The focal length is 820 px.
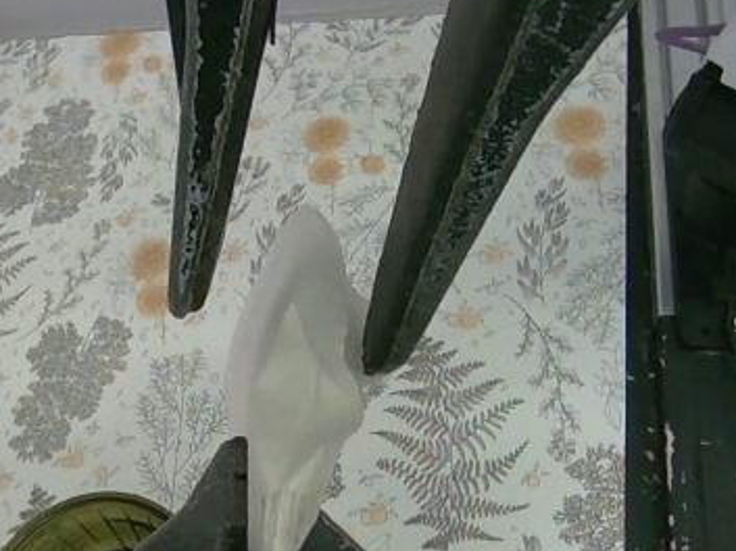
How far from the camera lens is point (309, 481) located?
0.103 m

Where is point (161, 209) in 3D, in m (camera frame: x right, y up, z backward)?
(-0.177, 0.056, -0.693)

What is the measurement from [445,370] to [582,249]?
5.40 inches

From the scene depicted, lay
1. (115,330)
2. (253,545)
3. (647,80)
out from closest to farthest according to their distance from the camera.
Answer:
(253,545), (115,330), (647,80)

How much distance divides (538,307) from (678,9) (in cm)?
30.6

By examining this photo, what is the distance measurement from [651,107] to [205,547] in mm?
652

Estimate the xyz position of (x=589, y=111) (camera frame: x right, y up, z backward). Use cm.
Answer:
(17.2, 12.7, -68.7)

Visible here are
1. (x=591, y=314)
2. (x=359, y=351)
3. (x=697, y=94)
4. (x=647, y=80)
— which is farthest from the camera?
(x=647, y=80)

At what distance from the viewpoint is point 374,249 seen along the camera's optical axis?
640mm

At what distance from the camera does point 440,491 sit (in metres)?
0.528

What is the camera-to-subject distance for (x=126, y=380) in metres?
0.603

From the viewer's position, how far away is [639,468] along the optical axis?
53.3cm

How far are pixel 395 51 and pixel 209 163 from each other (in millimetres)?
680

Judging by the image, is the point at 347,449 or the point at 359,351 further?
the point at 347,449

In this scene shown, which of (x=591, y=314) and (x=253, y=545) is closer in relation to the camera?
(x=253, y=545)

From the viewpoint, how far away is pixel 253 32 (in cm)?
9.7

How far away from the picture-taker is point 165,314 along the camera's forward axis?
2.074 ft

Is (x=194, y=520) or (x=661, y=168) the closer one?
(x=194, y=520)

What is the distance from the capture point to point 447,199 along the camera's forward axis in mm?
107

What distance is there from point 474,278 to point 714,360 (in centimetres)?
16.6

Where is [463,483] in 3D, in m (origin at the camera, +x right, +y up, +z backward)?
(0.061, -0.134, -0.529)

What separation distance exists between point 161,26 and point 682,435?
0.656 metres

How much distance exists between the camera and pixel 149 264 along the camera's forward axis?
663 millimetres
